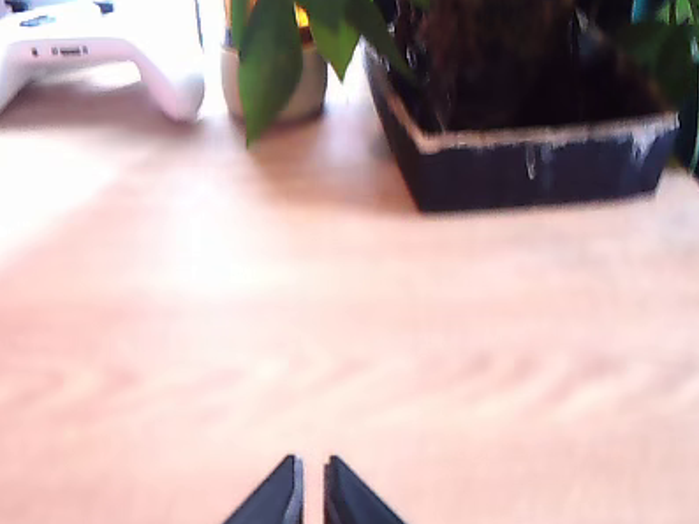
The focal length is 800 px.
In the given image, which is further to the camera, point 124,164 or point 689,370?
point 124,164

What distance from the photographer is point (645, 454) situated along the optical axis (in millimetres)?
265

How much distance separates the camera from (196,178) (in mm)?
420

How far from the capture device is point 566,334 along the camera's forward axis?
314 millimetres

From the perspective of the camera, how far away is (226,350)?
30.5cm

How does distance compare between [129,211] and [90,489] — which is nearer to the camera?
[90,489]

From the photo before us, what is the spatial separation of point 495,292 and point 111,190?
0.203m

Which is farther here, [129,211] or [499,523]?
[129,211]

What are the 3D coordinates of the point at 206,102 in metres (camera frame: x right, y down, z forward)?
(-0.088, -0.099, 0.498)

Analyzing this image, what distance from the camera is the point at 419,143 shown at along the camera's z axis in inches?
14.28

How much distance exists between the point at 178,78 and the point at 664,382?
313 mm

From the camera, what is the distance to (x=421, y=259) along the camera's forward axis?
0.357 metres

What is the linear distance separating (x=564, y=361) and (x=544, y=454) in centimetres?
4.9

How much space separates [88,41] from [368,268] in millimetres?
246

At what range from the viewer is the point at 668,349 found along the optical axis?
0.308 meters

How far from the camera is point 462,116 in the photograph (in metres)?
0.428

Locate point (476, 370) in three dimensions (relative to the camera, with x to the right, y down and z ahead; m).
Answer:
(0.047, 0.040, 0.298)

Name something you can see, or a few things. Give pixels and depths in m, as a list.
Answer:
- white game controller [62, 62]: 0.484 m
- black plant tray [536, 150]: 0.364 m
- bare wooden table [256, 343]: 0.309 m
